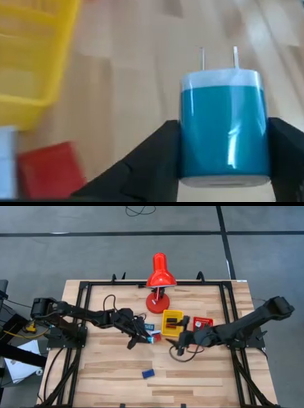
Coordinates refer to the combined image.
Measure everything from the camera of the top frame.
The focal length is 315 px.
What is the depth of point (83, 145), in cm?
23.5
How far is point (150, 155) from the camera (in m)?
0.077
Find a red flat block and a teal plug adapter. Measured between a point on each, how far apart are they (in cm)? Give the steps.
Red flat block: at (50, 170), depth: about 19.9 cm
Teal plug adapter: at (222, 126), depth: about 9.6 cm
Difference in the image plane: about 11.0 cm
Depth difference = 19.9 - 9.6 = 10.3 cm
Distance = sqrt(difference in the image plane^2 + depth difference^2) = sqrt(11.0^2 + 10.3^2) = 15.1 cm
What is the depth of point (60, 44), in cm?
22.6
